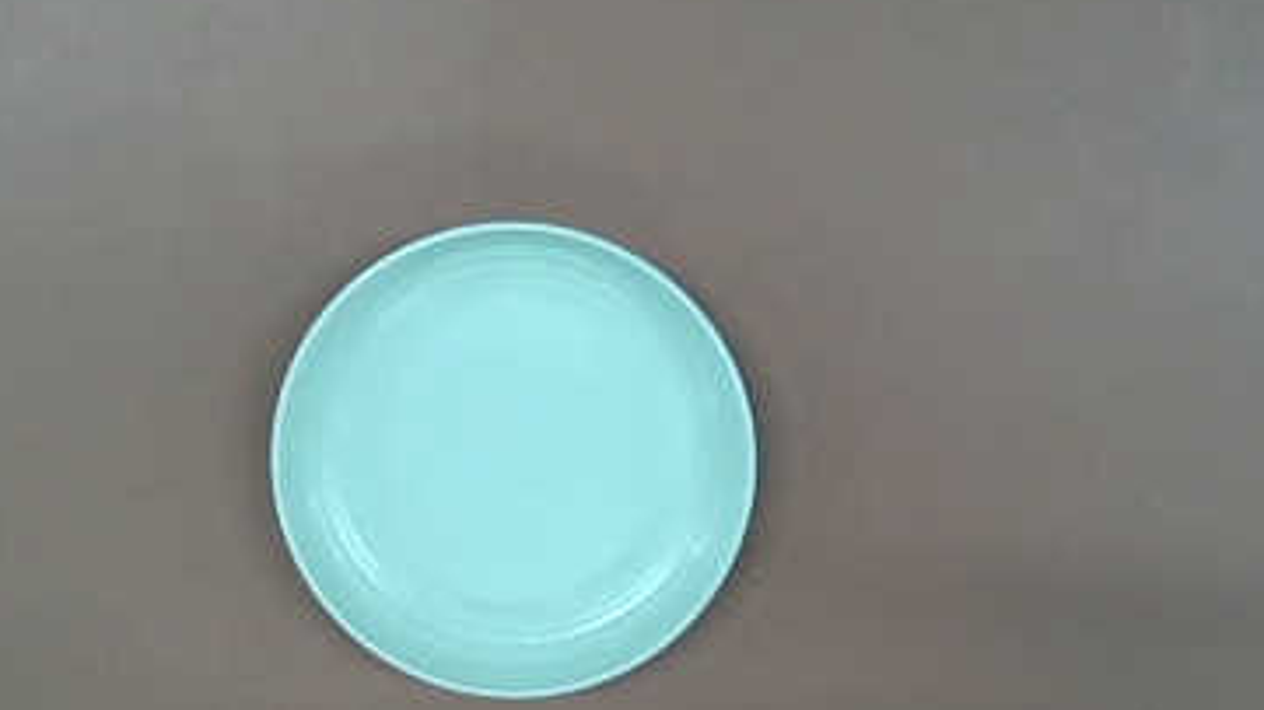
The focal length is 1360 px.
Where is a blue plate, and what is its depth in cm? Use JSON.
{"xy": [516, 417], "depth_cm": 57.6}
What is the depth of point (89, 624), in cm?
60.0
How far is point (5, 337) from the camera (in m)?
0.577
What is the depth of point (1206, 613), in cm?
59.2
